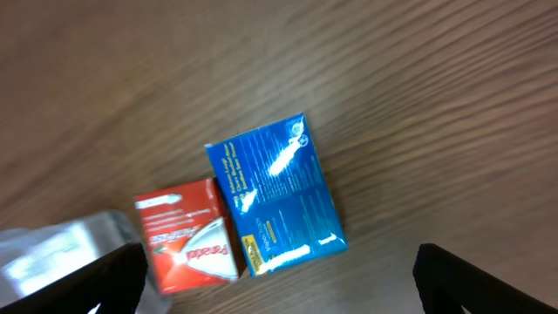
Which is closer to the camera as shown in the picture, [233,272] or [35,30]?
[233,272]

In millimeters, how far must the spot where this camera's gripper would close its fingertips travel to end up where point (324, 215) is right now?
134

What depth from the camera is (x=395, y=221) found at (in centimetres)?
24.6

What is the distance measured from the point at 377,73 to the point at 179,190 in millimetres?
194

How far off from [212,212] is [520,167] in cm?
25.7

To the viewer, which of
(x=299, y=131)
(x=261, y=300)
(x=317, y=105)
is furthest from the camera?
(x=261, y=300)

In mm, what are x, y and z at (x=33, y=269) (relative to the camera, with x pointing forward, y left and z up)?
(237, 206, -97)

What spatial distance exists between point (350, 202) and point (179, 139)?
16.7 centimetres

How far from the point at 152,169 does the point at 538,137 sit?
1.097 feet

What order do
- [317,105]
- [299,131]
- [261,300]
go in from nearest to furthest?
[299,131] < [317,105] < [261,300]

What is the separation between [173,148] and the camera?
0.265 metres

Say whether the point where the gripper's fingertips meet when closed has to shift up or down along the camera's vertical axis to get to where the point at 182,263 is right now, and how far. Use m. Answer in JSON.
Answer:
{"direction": "down", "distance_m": 0.057}

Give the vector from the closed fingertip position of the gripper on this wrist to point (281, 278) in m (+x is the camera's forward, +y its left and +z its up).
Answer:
(0.168, -0.005, -0.079)

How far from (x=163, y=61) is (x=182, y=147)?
0.081 meters

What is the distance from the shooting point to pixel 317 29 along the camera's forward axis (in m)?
0.241

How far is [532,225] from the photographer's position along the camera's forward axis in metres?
0.232

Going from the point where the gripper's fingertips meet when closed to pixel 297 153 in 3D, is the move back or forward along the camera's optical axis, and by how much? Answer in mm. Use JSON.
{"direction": "forward", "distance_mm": 129}

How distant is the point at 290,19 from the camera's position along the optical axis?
0.243 meters

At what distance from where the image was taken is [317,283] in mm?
259

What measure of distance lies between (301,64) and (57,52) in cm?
23.8

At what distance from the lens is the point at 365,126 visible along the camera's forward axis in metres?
0.242

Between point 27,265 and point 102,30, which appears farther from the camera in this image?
point 102,30

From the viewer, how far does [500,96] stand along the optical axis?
227 mm

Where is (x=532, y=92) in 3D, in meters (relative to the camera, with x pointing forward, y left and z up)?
(0.225, -0.205, 0.051)

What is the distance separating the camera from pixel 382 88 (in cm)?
23.8

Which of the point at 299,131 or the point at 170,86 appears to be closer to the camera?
the point at 299,131

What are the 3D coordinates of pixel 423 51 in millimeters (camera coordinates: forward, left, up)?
(232, -121, 87)
